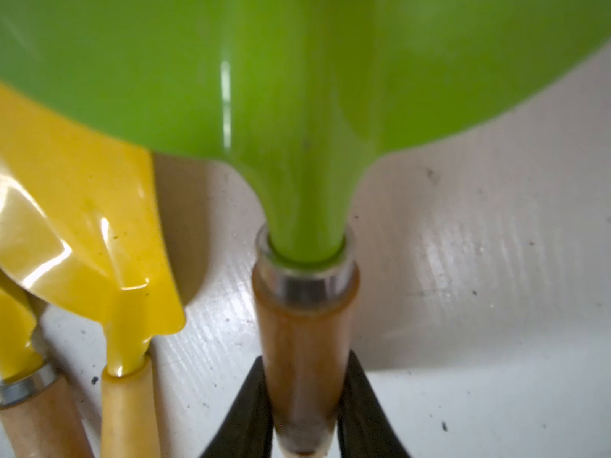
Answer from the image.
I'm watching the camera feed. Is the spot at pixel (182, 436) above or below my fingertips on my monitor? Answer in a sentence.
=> In the shot, the spot at pixel (182, 436) is below the fingertips.
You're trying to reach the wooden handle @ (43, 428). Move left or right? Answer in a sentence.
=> Relative to the end effector, the wooden handle @ (43, 428) falls on the left.
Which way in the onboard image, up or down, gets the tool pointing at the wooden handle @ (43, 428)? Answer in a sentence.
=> In my own camera frame, to point at the wooden handle @ (43, 428) I have to go down.
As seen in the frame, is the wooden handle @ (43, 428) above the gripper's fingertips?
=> No.
